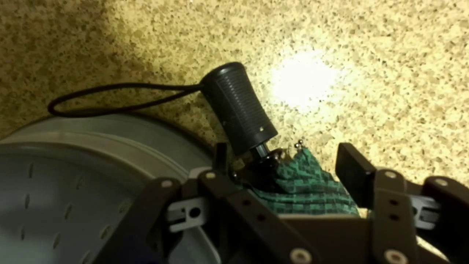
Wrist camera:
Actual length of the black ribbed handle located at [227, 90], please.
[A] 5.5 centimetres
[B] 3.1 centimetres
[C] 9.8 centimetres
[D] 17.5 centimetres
[A] 5.5 centimetres
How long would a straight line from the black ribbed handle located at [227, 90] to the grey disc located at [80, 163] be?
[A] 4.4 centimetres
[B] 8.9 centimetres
[B] 8.9 centimetres
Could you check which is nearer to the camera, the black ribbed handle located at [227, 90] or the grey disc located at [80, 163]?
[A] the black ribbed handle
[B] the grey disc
[B] the grey disc
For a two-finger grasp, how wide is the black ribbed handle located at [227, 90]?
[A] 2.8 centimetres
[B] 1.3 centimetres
[A] 2.8 centimetres
